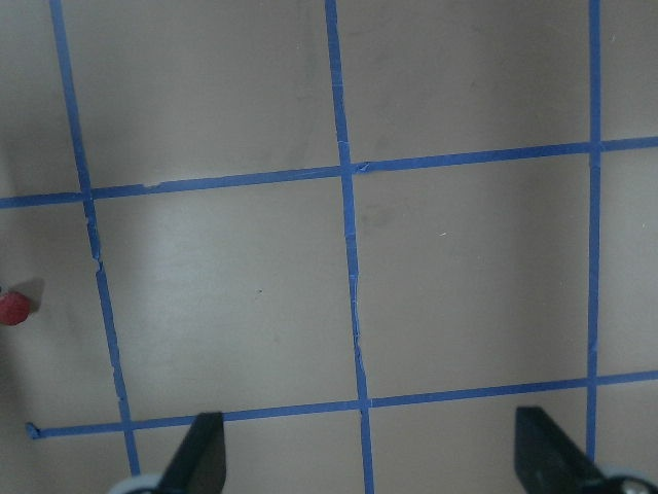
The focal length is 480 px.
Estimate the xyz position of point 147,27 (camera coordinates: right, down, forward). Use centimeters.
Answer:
(-16.4, -19.8, 42.6)

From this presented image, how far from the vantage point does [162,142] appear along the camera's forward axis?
44.3 centimetres

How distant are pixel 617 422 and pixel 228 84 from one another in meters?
0.522

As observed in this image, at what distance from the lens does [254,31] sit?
0.429m

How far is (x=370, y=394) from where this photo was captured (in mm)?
491

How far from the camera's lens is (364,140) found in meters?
0.448

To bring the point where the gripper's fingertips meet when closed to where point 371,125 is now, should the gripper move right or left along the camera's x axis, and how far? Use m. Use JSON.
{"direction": "right", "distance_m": 0.026}

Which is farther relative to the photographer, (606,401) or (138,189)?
(606,401)

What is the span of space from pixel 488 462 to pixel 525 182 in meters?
0.296

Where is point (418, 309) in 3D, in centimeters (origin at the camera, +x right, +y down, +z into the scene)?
(8.8, 6.0, 47.7)

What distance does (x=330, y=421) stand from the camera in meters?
0.495

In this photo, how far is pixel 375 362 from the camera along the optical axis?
0.485m

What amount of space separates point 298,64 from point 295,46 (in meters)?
0.015

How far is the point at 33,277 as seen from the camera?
46.0 centimetres

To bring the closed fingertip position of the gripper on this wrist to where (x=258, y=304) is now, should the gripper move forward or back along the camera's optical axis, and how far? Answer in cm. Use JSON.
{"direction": "forward", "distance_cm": 31.1}

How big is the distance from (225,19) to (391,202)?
223 mm

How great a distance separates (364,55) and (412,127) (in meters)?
0.079

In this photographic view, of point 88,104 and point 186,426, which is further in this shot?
point 186,426

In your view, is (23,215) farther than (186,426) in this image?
No

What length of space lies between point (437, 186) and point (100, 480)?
1.504ft

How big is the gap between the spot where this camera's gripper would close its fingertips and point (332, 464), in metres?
0.383

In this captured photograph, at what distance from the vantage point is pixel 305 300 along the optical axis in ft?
1.549

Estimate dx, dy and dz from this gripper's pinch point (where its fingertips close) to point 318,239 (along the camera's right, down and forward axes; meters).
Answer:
(-0.024, -0.067, 0.302)

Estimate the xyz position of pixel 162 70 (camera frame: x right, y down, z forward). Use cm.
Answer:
(-15.2, -16.2, 43.3)

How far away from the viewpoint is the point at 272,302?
471 millimetres
